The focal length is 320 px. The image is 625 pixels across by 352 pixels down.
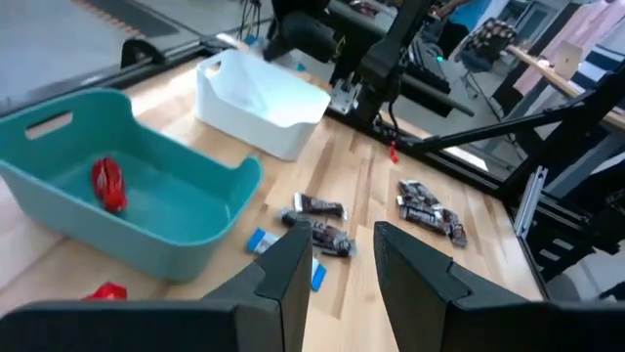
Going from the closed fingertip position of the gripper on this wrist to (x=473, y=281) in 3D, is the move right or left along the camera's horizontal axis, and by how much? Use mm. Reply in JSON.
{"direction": "right", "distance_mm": 23}

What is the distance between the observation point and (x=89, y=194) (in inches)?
12.63

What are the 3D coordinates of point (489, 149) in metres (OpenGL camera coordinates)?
(1.853, 0.316, -3.340)

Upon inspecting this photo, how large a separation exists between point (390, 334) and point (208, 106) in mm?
387

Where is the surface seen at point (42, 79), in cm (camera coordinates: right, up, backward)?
(-147.2, 53.5, -168.8)

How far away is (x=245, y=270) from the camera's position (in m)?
0.070

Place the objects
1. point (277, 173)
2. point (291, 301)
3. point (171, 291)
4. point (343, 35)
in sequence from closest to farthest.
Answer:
1. point (291, 301)
2. point (171, 291)
3. point (277, 173)
4. point (343, 35)

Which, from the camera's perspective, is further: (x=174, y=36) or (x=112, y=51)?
(x=174, y=36)

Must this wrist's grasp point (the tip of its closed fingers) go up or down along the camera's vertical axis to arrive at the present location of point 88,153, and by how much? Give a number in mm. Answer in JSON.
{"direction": "up", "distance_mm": 47}

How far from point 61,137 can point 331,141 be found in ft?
1.344

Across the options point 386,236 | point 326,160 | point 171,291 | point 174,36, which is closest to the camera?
point 386,236

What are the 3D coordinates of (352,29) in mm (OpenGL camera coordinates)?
(105, 427, -904)

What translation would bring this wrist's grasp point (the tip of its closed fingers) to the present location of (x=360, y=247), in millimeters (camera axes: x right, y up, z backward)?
(50, -72, -309)

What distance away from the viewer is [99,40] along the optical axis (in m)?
2.202

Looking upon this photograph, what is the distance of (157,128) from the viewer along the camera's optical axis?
17.37 inches

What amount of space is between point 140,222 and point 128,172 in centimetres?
7.4

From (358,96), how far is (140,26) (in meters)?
2.707

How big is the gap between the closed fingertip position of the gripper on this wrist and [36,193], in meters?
0.255

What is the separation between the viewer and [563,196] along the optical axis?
2.054 metres

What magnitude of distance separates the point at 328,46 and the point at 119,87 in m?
0.327

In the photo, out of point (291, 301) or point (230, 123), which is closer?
point (291, 301)

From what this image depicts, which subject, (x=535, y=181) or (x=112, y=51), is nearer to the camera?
(x=535, y=181)

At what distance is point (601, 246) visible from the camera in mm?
694

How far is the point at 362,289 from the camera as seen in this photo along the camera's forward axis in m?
0.368

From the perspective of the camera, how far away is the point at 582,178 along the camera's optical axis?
6.526ft

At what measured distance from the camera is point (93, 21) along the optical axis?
93.28 inches
